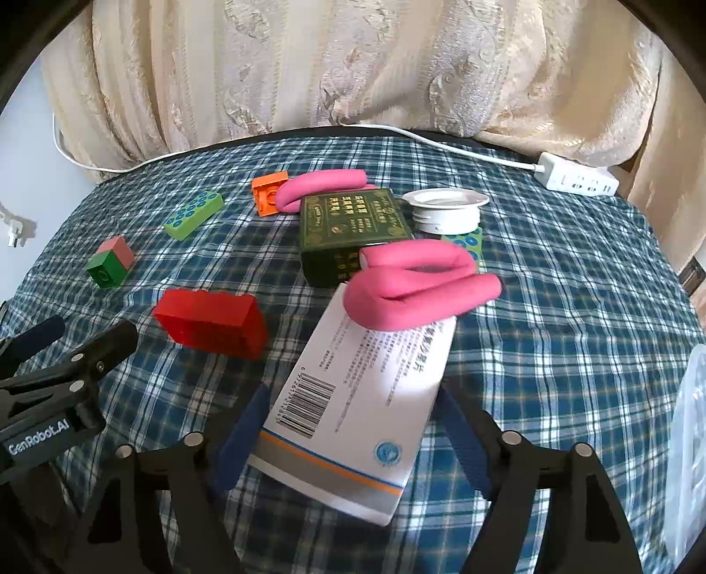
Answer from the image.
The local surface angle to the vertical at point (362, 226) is 89 deg.
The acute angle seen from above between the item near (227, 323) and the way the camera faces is 80 deg.
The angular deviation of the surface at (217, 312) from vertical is 89 deg.
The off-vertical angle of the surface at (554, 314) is 90 deg.
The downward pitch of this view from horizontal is 50 deg.
